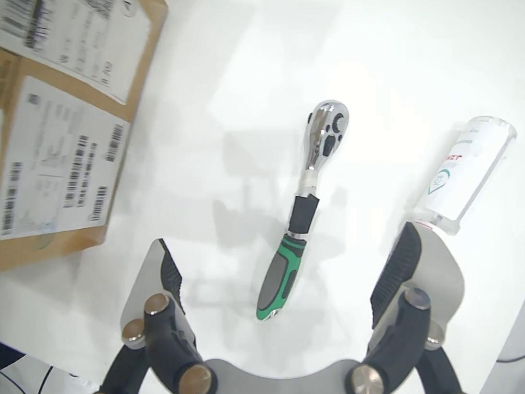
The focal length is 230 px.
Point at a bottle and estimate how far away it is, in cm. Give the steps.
Pixel: (483, 142)
Opposite edges: (443, 161), (483, 185)
Span in the image = √((483 − 443)² + (185 − 161)²) = 47 px
True span ≈ 3.6 cm
Depth = focal length × true span ÷ span in the image = 230 × 3.6 ÷ 47 = 17.6 cm
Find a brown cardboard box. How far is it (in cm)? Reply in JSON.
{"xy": [55, 242], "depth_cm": 17.5}
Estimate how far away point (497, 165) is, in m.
0.180
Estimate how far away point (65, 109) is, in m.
0.146
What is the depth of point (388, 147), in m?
0.218
